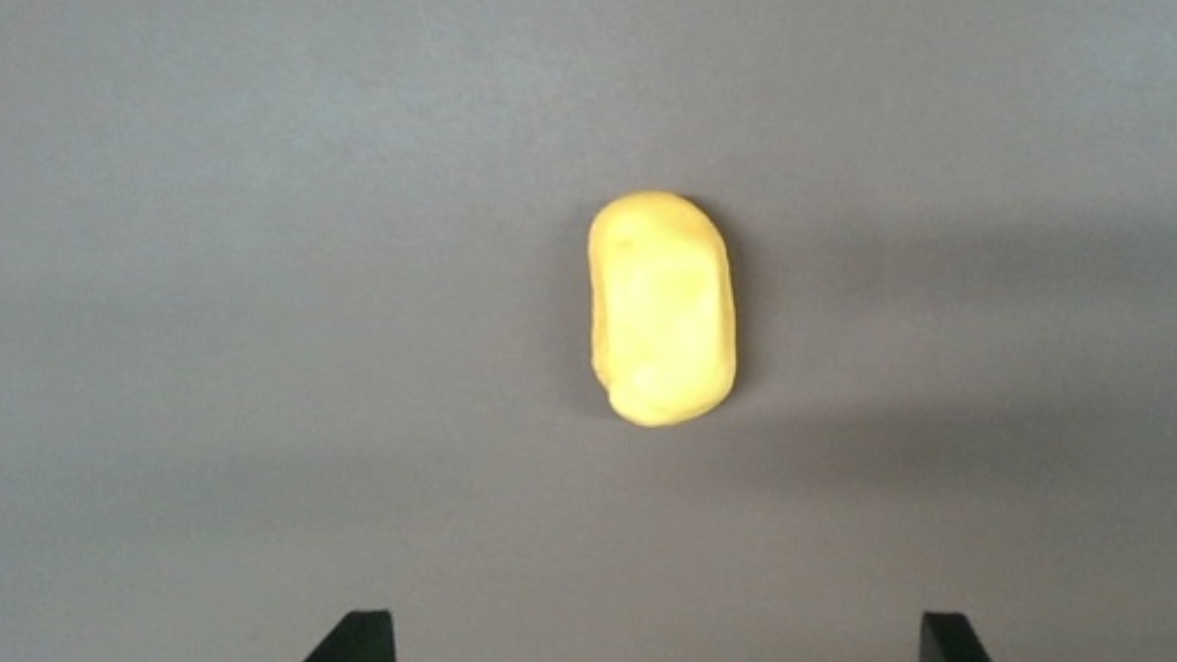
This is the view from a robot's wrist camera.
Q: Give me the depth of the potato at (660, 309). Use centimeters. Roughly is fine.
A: 33 centimeters
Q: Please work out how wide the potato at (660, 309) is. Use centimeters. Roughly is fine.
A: 5 centimeters
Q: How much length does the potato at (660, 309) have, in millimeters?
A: 89 millimeters
